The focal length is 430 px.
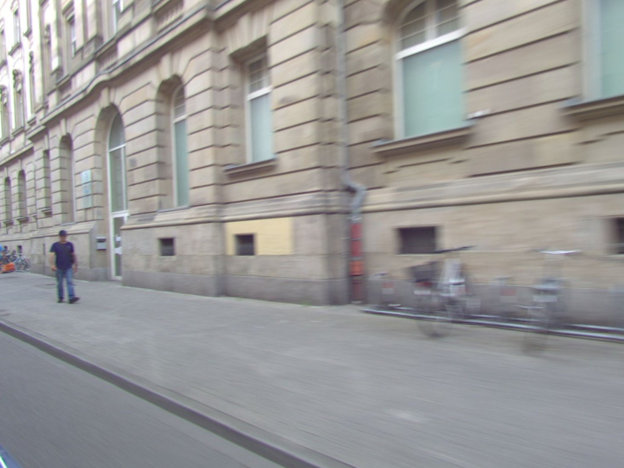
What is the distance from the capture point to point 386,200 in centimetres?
791

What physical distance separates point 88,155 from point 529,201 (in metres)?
15.5

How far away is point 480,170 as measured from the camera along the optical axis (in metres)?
6.86

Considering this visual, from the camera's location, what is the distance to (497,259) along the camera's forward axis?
641 centimetres

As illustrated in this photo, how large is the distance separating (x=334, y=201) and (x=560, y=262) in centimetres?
424

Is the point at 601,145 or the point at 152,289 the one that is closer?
the point at 601,145

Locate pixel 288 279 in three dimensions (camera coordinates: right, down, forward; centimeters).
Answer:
(-47, 91, 872)

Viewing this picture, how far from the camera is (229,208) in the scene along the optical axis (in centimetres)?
1051

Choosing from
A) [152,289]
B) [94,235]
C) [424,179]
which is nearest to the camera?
[424,179]

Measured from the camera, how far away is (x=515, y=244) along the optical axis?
625cm

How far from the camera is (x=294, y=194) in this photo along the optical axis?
29.6ft

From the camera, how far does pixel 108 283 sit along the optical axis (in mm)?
14986

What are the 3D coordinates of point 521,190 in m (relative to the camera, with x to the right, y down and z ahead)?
(3.13, -0.63, 6.24)

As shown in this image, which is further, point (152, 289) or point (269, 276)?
point (152, 289)

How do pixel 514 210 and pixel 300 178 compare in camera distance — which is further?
pixel 300 178

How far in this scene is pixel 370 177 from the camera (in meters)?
8.40

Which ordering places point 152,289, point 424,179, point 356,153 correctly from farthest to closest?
1. point 152,289
2. point 356,153
3. point 424,179

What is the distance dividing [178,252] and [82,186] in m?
7.89

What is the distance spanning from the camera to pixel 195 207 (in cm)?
1112

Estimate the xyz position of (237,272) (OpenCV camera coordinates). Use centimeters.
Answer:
(-172, 87, 998)

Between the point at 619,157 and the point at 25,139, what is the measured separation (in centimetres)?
2881

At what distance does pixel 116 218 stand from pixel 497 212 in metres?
14.2

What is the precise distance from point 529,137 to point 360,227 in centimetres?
325
